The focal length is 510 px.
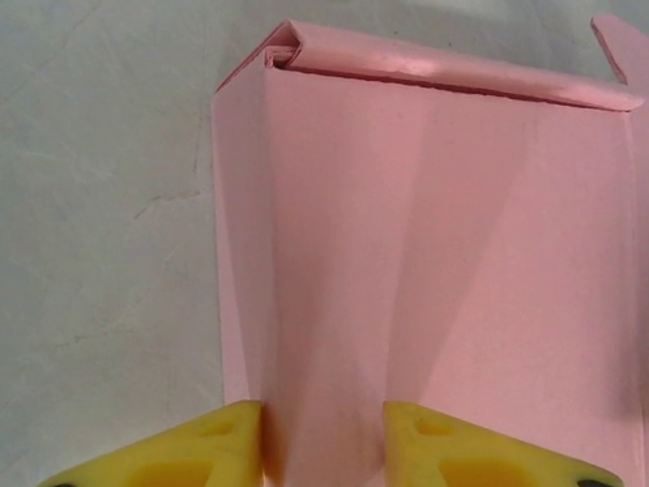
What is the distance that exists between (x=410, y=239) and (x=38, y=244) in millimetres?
72

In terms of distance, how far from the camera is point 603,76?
202mm

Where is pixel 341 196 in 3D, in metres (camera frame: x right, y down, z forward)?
(0.003, -0.008, 0.090)

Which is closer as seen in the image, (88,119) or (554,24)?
(88,119)

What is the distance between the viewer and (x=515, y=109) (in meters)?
0.11

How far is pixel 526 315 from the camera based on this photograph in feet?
0.38

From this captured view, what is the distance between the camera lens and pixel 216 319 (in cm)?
11.8

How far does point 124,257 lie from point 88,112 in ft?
0.10

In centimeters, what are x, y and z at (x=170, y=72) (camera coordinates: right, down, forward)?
(-3.4, -3.8, 11.2)

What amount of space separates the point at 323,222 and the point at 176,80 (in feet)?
0.17

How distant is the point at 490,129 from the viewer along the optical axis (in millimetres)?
108

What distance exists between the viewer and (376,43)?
0.295 feet

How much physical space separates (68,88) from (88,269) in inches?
1.45

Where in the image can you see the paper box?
[457,261]

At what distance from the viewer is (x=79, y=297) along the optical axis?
10.3cm

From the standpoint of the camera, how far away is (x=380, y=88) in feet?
0.31

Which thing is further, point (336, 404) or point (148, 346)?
point (148, 346)

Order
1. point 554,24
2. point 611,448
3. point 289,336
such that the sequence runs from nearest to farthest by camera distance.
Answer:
point 289,336 < point 611,448 < point 554,24
